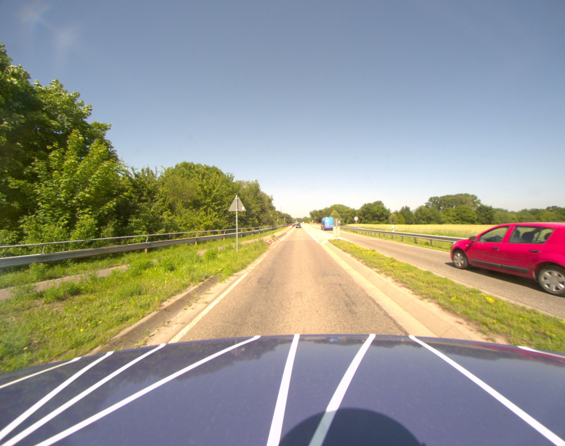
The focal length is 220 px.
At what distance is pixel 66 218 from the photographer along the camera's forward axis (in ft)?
33.4

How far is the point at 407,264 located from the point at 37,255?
46.7ft

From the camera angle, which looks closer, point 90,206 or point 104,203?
point 90,206

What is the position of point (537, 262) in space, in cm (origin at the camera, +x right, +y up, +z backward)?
(550, -84, -442)

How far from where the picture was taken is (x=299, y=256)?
40.8 ft

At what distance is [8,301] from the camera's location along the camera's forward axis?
625cm

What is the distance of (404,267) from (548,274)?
432 cm

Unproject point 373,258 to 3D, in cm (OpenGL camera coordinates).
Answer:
(405, -156, -960)

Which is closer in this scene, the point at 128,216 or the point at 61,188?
the point at 61,188

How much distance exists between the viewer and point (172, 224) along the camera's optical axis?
15.9m

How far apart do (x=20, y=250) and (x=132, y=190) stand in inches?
462

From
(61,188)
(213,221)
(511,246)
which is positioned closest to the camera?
(511,246)

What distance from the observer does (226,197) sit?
89.5 ft

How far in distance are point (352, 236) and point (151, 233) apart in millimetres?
23664

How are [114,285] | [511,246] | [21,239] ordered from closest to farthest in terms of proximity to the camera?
1. [511,246]
2. [114,285]
3. [21,239]

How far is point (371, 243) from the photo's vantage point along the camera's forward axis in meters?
19.0

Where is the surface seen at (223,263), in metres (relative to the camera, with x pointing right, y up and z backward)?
(-2.20, -1.55, -8.66)

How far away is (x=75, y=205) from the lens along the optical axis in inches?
428

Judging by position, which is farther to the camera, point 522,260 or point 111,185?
point 111,185

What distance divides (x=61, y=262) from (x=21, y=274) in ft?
4.02

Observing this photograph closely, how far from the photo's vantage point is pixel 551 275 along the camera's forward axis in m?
4.13

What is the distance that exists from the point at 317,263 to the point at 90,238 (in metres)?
9.89

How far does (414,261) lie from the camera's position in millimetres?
9716
